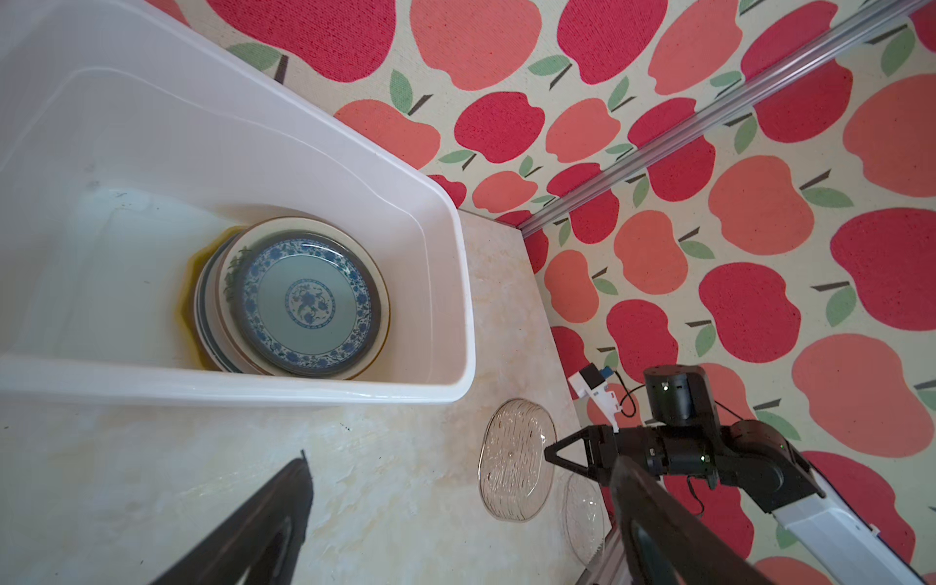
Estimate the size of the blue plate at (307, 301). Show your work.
Physical span ≈ 14.6 cm
Edges: (262, 355), (350, 252)
Span in pixels = √((350 - 262)² + (355 - 252)²) = 135 px
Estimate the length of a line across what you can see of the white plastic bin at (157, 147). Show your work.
Physical span ≈ 23.5 cm
Edges: (237, 59), (237, 403)
Span in pixels = 403 - 59 = 344 px
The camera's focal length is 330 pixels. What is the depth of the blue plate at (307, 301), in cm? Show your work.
Distance = focal length · physical span / span in pixels = 330 · 14.6 / 135 = 35.7 cm
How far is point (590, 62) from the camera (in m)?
0.504
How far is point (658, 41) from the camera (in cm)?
50.6
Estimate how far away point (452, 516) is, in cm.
45.0
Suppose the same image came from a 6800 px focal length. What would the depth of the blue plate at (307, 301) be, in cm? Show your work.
Distance = focal length · physical span / span in pixels = 6800 · 14.6 / 135 = 735.4 cm
